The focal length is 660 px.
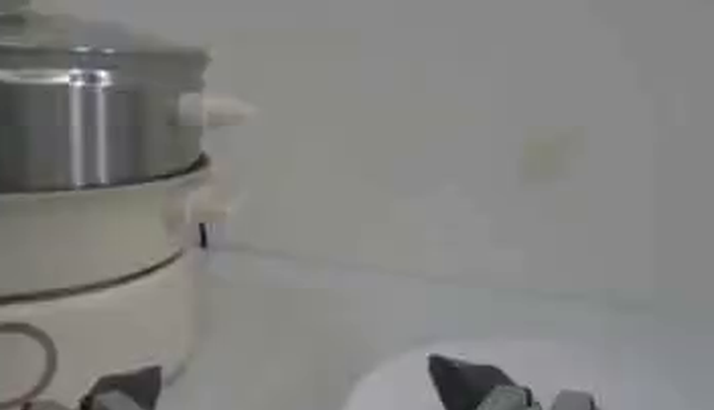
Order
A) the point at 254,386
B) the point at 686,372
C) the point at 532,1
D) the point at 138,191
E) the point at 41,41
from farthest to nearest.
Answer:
1. the point at 532,1
2. the point at 686,372
3. the point at 254,386
4. the point at 138,191
5. the point at 41,41

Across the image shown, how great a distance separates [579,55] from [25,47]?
514mm

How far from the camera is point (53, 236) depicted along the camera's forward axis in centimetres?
33.7

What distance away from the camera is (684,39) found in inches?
25.47

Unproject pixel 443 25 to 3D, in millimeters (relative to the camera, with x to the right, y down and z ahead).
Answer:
(83, -177, 674)

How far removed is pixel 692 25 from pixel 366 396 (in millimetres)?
470

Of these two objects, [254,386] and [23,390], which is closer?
[23,390]

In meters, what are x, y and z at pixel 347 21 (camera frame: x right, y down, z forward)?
(-0.011, -0.188, 0.689)

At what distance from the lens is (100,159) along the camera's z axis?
34.9cm

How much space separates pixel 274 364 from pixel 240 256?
264 mm

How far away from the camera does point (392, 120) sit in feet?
2.301

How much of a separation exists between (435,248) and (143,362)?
0.392 meters

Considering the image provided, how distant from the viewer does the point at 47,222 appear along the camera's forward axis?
1.094ft

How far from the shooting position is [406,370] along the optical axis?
451 mm

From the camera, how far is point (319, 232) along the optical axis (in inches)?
29.04

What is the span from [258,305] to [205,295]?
53 mm

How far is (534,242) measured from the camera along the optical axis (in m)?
0.704

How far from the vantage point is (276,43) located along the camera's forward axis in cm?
70.6

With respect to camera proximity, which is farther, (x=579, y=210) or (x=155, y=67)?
(x=579, y=210)

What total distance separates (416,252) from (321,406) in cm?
31.0

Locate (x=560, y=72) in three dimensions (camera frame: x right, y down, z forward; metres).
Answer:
(0.193, -0.127, 0.668)

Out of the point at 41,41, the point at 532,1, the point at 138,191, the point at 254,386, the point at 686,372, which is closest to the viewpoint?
the point at 41,41

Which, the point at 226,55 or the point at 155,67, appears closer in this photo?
the point at 155,67
